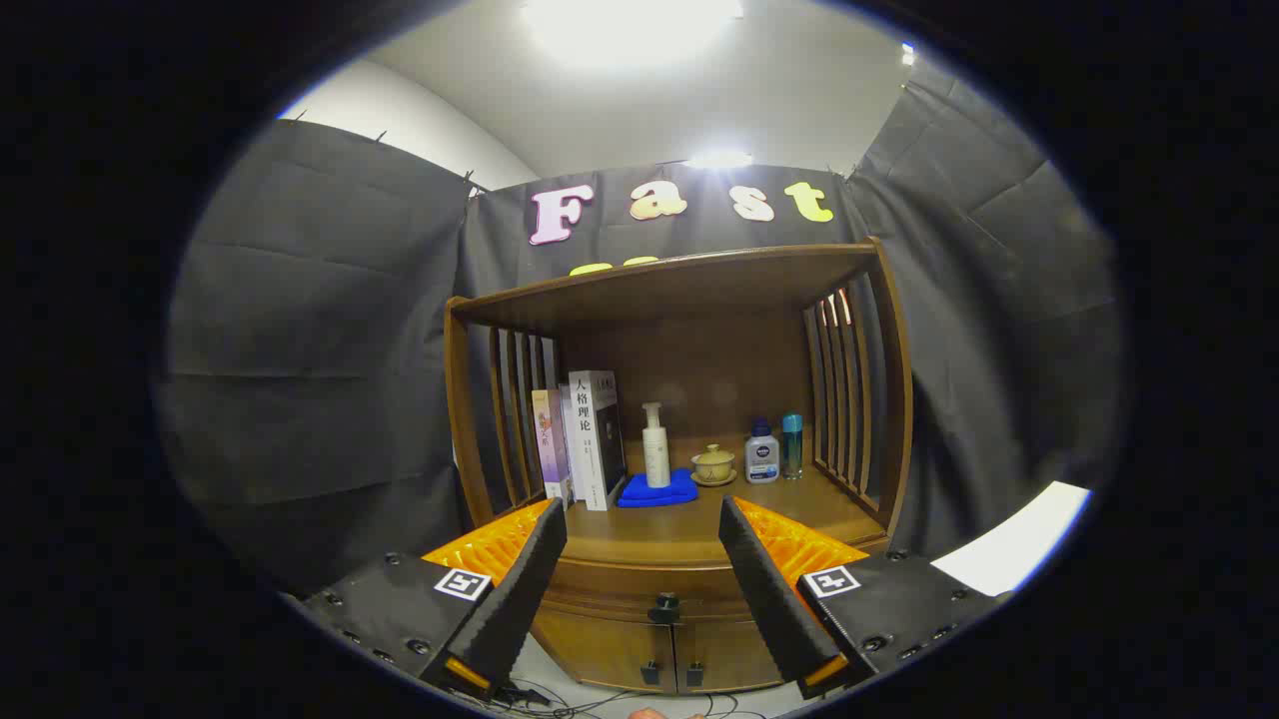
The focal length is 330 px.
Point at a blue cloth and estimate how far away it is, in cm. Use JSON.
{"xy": [641, 495], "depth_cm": 50.5}
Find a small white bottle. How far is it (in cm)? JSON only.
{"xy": [654, 432], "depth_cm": 56.9}
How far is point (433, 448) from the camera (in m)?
0.830
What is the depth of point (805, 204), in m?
1.255
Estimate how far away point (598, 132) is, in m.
2.233
